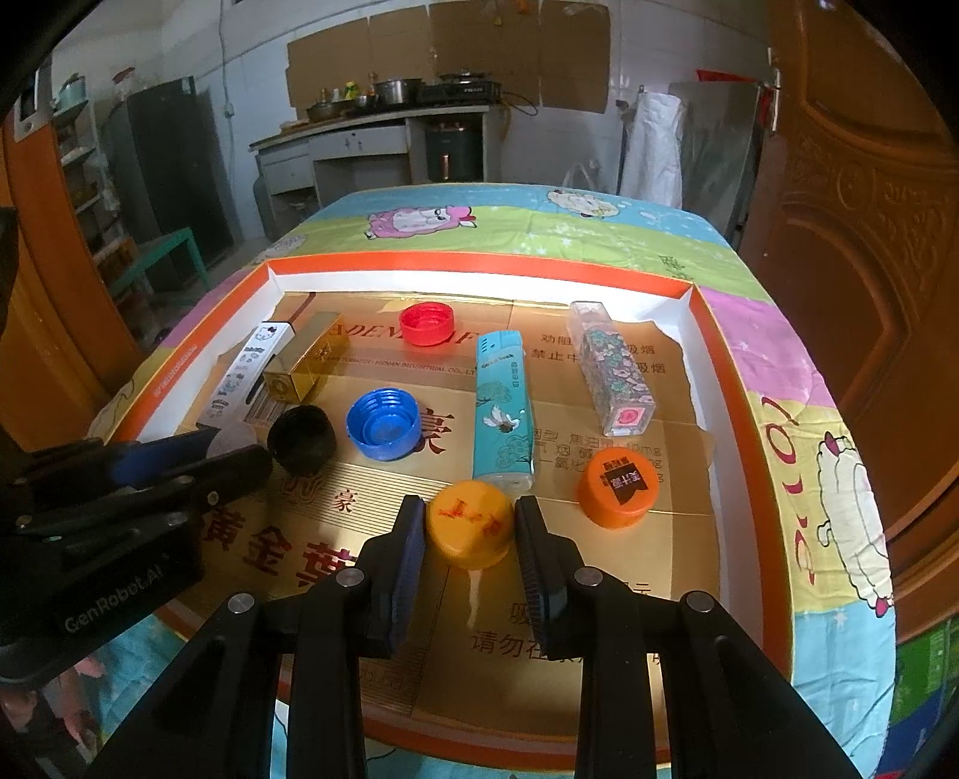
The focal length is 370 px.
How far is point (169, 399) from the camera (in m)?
0.165
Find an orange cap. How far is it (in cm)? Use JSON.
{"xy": [618, 489], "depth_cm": 12.1}
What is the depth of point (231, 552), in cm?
12.2
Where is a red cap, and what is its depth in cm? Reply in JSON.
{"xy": [427, 324], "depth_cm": 20.2}
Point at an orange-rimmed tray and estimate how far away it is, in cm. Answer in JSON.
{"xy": [729, 384], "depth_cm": 13.9}
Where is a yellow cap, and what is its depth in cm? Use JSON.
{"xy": [471, 523], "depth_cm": 11.2}
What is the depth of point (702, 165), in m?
1.019
